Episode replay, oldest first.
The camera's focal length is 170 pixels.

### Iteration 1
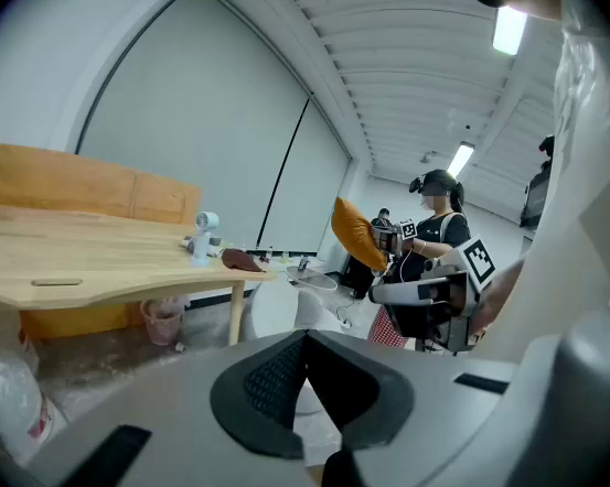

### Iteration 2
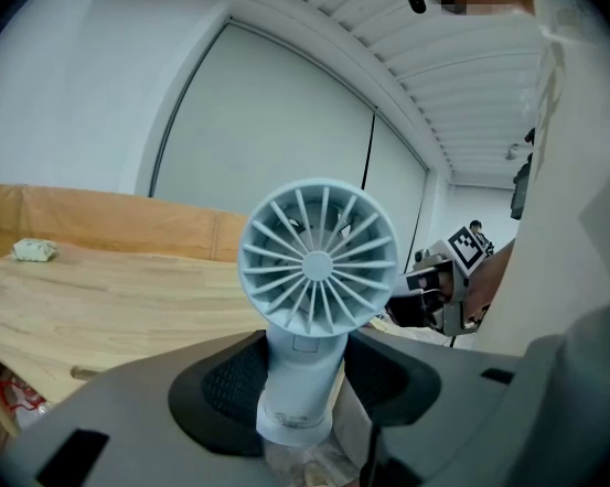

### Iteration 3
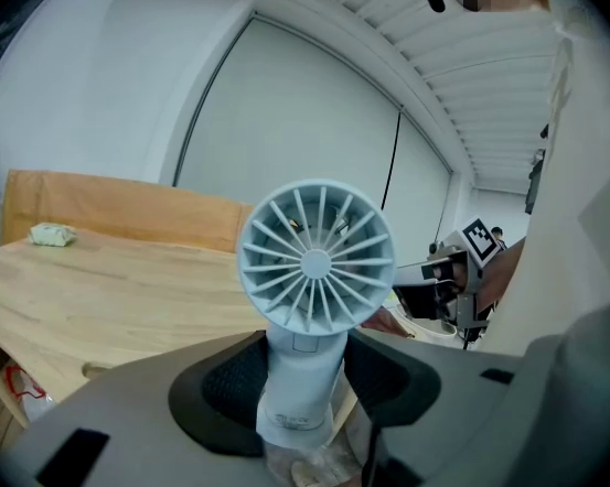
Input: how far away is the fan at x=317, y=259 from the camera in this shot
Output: Estimated at 0.07 metres.
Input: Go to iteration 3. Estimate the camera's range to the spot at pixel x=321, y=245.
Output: Roughly 0.07 metres.
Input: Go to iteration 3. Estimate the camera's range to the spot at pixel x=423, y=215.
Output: Roughly 2.14 metres from the viewpoint.
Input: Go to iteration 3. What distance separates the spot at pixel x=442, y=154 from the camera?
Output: 2.10 metres, roughly.
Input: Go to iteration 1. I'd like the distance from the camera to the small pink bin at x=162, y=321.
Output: Looks like 0.73 metres.
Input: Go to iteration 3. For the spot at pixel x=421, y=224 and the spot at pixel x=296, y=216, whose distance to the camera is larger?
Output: The spot at pixel x=421, y=224 is more distant.
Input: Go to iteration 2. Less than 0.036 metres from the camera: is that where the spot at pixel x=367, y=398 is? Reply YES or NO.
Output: NO.
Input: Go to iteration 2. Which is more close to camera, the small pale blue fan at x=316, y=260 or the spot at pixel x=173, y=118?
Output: The small pale blue fan at x=316, y=260, it seems.
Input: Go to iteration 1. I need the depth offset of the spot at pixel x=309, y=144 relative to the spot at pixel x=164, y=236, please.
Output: The gap is 1.52 metres.
